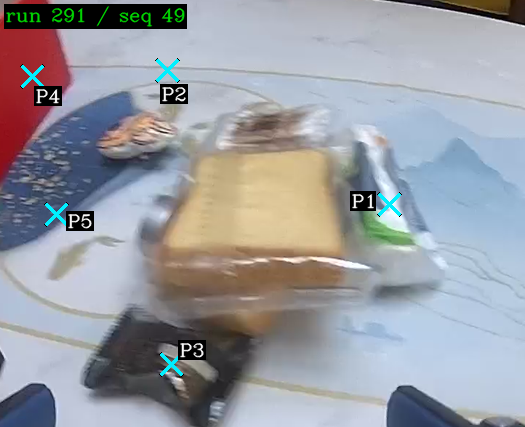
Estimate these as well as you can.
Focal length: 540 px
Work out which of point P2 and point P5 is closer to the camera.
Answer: Point P5.
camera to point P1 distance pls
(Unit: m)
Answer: 0.293 m.
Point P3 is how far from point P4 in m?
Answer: 0.302 m.
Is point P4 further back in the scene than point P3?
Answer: Yes.
